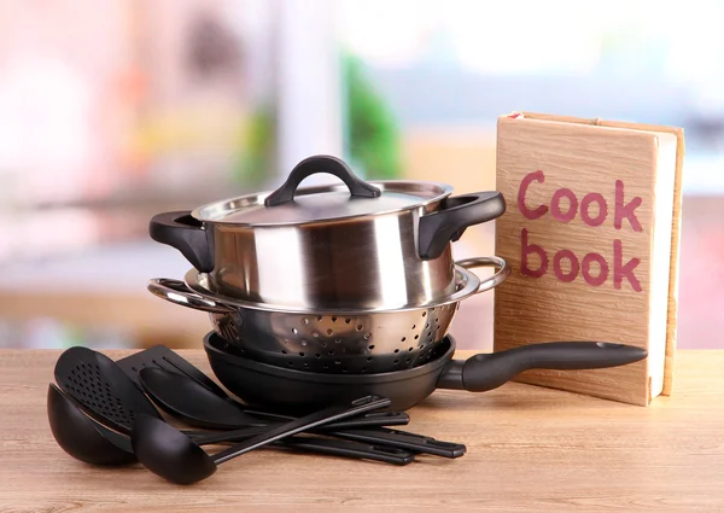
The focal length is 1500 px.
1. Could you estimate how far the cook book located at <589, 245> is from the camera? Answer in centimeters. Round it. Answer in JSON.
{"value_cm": 118}
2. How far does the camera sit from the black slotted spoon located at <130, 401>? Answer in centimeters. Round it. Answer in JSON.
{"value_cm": 112}
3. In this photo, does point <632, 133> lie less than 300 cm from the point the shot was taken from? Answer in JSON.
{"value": true}
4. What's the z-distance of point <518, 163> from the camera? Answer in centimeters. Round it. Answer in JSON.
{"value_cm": 120}
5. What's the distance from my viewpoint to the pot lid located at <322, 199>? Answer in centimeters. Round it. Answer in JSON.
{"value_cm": 115}
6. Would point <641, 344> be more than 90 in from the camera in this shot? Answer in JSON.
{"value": false}
